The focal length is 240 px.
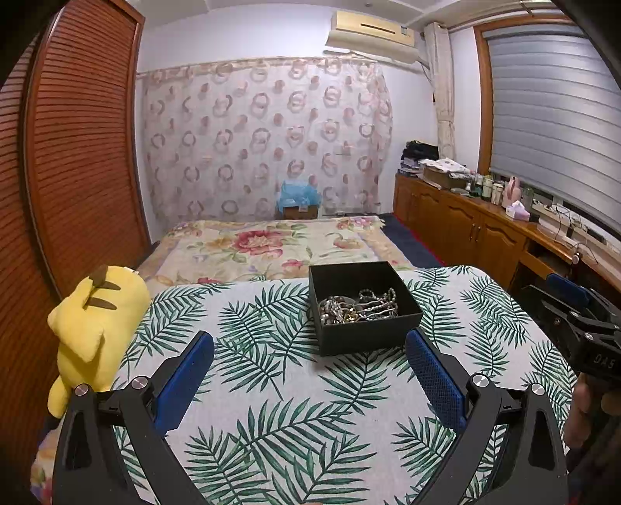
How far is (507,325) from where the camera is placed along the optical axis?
0.971ft

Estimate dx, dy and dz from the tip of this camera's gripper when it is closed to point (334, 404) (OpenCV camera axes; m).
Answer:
(0.026, 0.113, 0.090)

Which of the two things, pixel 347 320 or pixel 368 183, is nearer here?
pixel 347 320

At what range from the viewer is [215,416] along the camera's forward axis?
199mm

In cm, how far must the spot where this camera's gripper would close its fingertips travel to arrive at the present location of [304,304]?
23.7

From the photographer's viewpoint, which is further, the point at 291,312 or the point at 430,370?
the point at 291,312

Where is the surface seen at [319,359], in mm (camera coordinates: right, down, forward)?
(11, 116, 274)

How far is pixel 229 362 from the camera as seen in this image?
26.5 centimetres

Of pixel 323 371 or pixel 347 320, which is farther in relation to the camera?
pixel 347 320

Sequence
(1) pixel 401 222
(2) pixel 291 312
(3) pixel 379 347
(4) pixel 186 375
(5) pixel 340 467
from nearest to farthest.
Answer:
(4) pixel 186 375
(5) pixel 340 467
(3) pixel 379 347
(2) pixel 291 312
(1) pixel 401 222

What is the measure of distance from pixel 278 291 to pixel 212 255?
0.818 meters

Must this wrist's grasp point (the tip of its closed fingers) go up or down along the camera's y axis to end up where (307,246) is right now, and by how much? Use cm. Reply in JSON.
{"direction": "up", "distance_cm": 12.4}

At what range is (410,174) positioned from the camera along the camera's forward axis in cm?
201.4

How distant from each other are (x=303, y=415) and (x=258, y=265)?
849 mm

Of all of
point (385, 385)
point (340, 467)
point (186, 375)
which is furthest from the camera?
point (385, 385)

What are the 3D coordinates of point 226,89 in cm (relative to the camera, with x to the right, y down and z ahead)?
(-71.1, -149.4, 154.1)

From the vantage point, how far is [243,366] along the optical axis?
0.861 ft

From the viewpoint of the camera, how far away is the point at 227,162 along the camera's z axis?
1.863 meters

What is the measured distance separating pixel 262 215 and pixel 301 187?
442mm

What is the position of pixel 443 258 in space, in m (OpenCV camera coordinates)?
(1.025, -0.046, 1.637)

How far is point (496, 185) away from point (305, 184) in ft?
5.355

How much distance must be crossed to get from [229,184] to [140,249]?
3.693 feet

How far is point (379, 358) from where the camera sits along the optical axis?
274mm

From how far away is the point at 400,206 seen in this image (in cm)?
219.3

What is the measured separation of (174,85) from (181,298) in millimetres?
2145

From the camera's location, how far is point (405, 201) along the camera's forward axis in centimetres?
208.4

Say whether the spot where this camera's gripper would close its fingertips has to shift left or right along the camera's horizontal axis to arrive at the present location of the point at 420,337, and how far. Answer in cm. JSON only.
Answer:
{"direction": "right", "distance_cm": 4.8}
